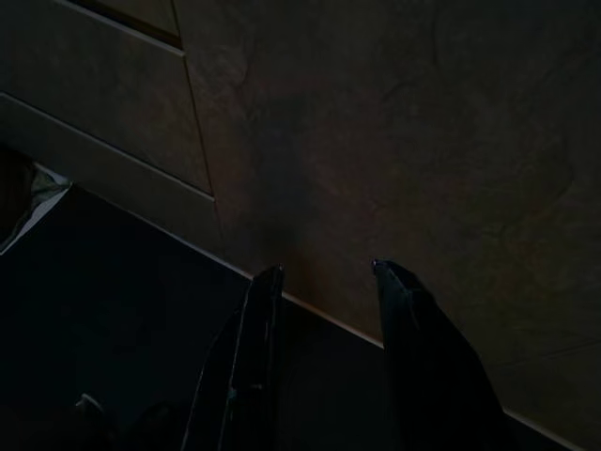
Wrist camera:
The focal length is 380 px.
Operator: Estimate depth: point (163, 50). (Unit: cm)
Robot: 25.6 centimeters.
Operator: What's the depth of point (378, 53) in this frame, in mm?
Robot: 170 millimeters.
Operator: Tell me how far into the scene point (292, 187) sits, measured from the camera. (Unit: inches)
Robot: 11.5 inches.
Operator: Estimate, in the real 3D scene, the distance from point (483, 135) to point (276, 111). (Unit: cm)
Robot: 11.9 centimeters.
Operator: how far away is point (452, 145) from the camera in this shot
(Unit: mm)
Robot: 187 millimeters.
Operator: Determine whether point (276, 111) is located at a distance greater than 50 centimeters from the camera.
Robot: No.
